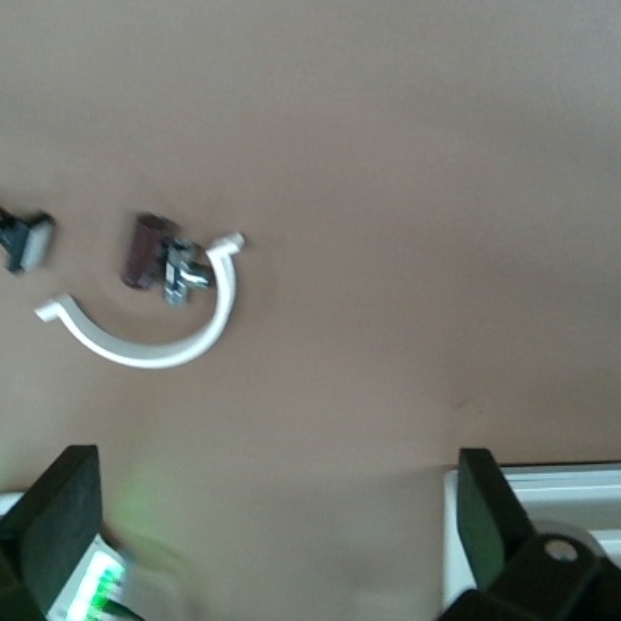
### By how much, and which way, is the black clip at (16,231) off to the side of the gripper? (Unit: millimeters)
243 millimeters left

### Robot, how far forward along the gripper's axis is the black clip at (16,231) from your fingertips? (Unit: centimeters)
34.9 centimeters

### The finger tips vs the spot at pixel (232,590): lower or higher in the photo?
higher

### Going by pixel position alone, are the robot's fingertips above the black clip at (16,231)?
no

